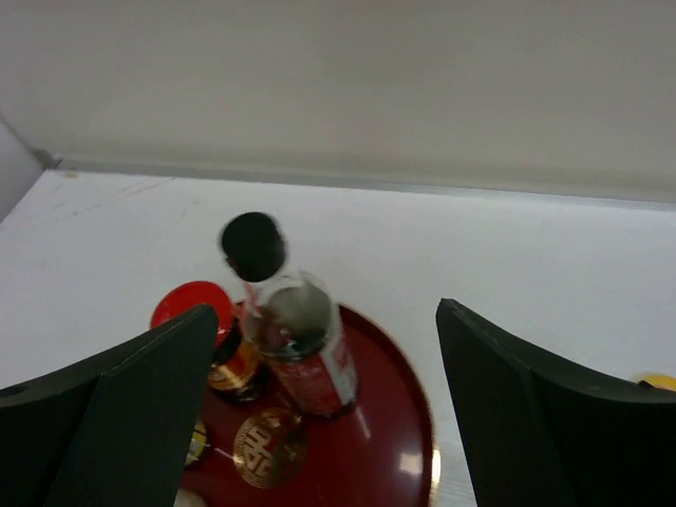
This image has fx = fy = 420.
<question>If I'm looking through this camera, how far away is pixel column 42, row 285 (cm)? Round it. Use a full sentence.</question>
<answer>The z-distance from the camera to pixel column 42, row 285 is 54 cm.</answer>
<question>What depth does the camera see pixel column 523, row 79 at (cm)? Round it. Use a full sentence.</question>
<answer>From where the picture was taken, pixel column 523, row 79 is about 42 cm away.</answer>
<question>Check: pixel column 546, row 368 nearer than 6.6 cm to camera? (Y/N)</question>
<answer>N</answer>
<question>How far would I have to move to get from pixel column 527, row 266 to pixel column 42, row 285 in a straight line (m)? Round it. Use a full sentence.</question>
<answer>The actual distance between pixel column 527, row 266 and pixel column 42, row 285 is close to 0.61 m.</answer>
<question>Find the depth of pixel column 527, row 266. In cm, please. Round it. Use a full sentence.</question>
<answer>The distance from the camera to pixel column 527, row 266 is 46 cm.</answer>
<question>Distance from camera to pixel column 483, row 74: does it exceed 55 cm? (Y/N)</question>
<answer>N</answer>
